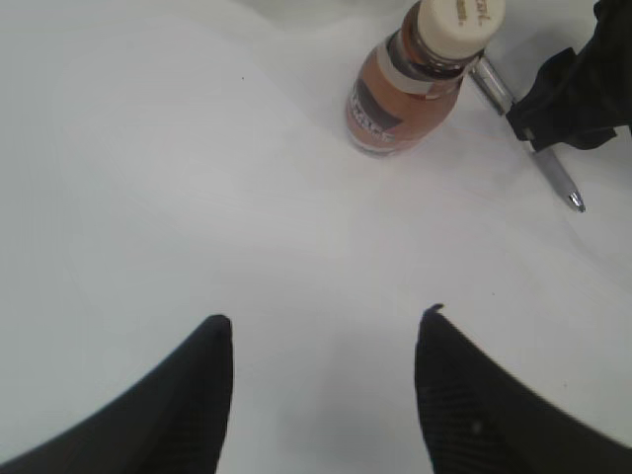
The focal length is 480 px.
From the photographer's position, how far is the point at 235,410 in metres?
0.338

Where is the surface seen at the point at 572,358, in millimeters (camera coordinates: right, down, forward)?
(185, 100, 355)

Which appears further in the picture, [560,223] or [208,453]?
[560,223]

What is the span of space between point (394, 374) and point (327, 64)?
8.97 inches

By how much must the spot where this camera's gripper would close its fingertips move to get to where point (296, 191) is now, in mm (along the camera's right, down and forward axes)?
(-17, -53, 227)

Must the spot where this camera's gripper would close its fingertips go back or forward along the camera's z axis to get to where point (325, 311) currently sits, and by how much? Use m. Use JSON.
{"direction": "forward", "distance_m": 0.225}

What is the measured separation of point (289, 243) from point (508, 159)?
0.171 meters

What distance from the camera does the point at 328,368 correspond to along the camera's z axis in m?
0.344

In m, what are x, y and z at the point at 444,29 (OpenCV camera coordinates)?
(0.050, -0.075, 0.191)

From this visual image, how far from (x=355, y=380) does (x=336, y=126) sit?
0.596 ft

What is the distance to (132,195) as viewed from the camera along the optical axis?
34.0cm

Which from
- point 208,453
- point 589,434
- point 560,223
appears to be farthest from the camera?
point 560,223

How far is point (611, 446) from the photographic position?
68mm

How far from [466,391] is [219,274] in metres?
0.272

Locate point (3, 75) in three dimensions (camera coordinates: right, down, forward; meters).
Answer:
(-0.217, -0.100, 0.338)

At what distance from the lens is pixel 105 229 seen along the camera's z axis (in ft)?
1.108

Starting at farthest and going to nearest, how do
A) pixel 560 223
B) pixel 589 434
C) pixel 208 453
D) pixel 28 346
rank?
pixel 560 223, pixel 28 346, pixel 208 453, pixel 589 434

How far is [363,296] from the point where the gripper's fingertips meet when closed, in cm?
23.0

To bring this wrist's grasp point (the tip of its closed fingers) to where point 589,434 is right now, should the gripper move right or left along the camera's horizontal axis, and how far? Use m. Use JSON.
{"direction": "right", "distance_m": 0.037}

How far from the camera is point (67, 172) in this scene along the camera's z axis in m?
0.338

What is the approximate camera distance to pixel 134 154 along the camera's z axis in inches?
13.44

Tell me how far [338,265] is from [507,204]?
0.432ft

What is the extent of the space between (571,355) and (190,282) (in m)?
0.279

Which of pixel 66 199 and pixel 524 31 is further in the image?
pixel 524 31

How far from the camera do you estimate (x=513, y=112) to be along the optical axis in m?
0.339

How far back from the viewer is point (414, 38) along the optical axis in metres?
0.211

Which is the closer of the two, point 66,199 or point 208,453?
point 208,453
